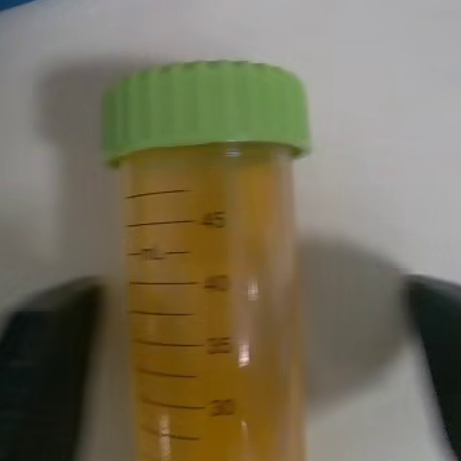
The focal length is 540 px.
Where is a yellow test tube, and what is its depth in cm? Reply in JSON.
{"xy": [202, 139], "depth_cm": 8.5}
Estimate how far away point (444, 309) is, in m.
0.09
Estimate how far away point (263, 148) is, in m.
0.09
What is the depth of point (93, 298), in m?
0.10
